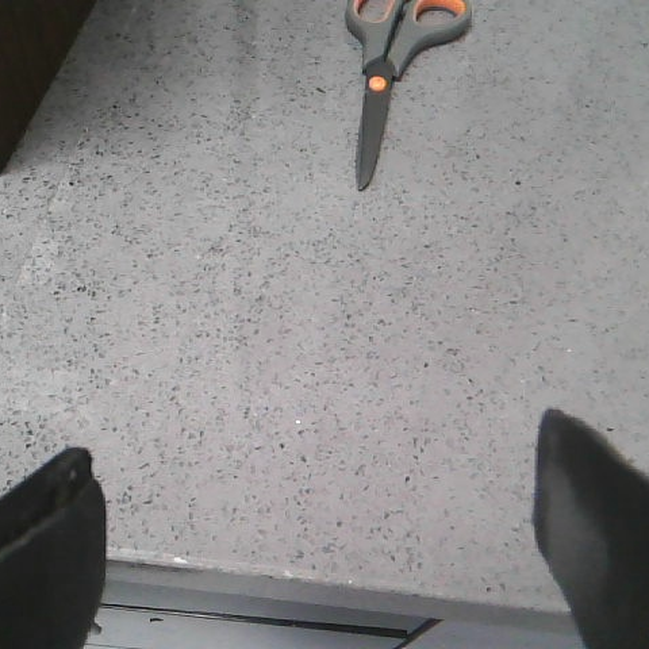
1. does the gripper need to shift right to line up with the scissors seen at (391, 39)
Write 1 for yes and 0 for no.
1
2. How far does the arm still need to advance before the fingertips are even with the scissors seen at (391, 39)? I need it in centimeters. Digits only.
35.5
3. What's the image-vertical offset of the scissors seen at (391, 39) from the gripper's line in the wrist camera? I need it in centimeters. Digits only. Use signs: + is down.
-8.2
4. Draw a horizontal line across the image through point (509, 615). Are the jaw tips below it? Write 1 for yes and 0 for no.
0
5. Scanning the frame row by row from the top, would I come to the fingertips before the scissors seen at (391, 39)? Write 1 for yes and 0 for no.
0
